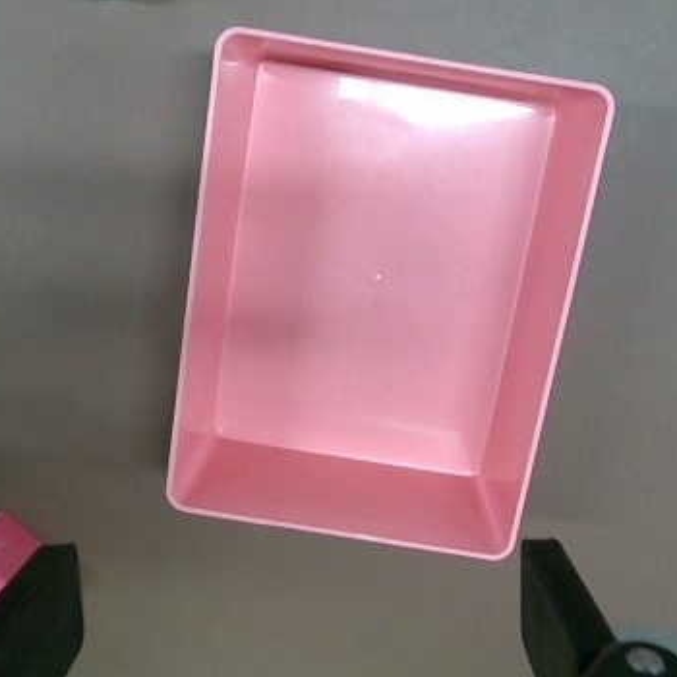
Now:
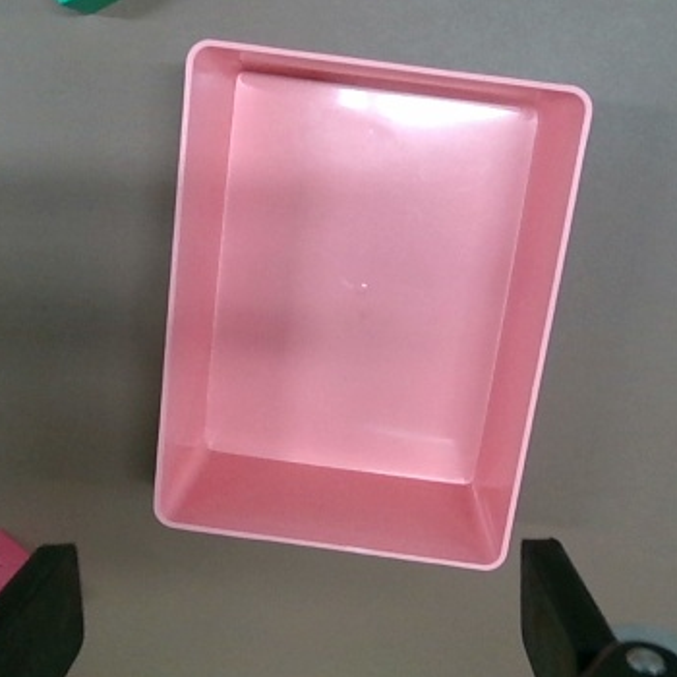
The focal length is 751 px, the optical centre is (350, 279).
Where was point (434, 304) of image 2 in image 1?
[447, 298]
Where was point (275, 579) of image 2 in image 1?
[280, 566]
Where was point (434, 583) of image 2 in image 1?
[437, 573]
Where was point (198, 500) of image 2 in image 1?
[208, 485]
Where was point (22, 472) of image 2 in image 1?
[30, 455]
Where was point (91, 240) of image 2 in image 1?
[108, 225]
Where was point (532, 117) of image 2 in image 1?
[550, 114]
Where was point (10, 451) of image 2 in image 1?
[19, 433]
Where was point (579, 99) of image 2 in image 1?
[601, 98]
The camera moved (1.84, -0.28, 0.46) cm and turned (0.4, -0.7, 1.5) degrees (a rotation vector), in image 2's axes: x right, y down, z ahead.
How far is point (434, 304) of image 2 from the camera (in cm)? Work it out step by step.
Match in image 1: (447, 298)
Lens distortion: small
Corrected for the turn = (447, 298) rotated by (-0.4, 0.7, -1.5) degrees = (457, 301)
Disparity in x = 457 − 434 = 23 px
Pixels from centre = 457 − 350 = 107 px
Depth = (focal length × move right − pixels from centre × move ahead) ÷ disparity = (751 × 1.84 − 107 × 0.46) ÷ 23 = (1381.84 − 49.22) ÷ 23 = 1332.62 ÷ 23 = 57.9 cm
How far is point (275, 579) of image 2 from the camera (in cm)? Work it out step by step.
Match in image 1: (280, 566)
Lens distortion: small
Corrected for the turn = (280, 566) rotated by (-0.4, 0.7, -1.5) degrees = (297, 573)
Disparity in x = 297 − 275 = 22 px
Pixels from centre = 297 − 350 = -53 px
Depth = (focal length × move right − pixels from centre × move ahead) ÷ disparity = (751 × 1.84 − (-53) × 0.46) ÷ 22 = (1381.84 − (-24.38)) ÷ 22 = 1406.22 ÷ 22 = 63.9 cm
